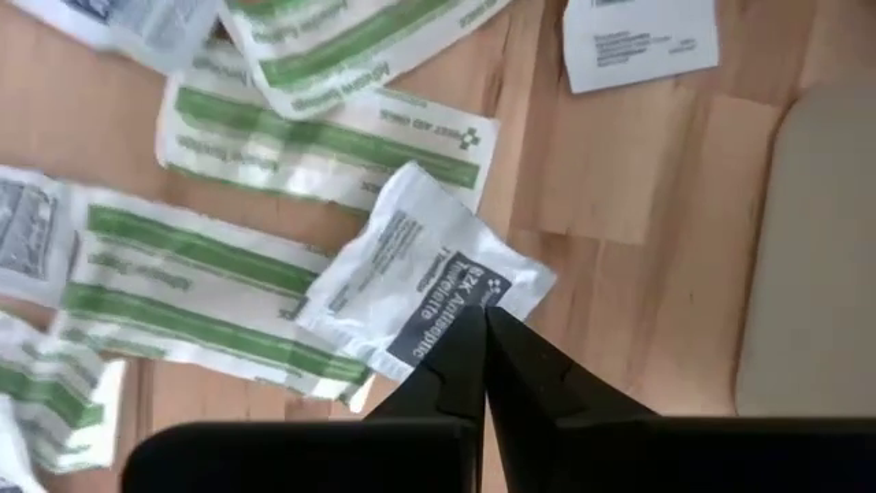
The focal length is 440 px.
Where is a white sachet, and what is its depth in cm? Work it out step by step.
Location: (427, 264)
Edges: (368, 363), (480, 221)
Apparent span = √((480 - 368)² + (363 - 221)²) = 181 px
Physical span ≈ 5.1 cm
Depth = focal length × physical span / apparent span = 440 × 5.1 / 181 = 12.4 cm
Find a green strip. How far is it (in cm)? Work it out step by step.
Location: (251, 121)
Edges: (177, 103), (475, 178)
Apparent span = √((475 - 177)² + (178 - 103)²) = 307 px
Physical span ≈ 7.8 cm
Depth = focal length × physical span / apparent span = 440 × 7.8 / 307 = 11.2 cm
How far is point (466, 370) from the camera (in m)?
0.071
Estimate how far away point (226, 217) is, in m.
0.116
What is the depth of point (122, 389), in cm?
11.7
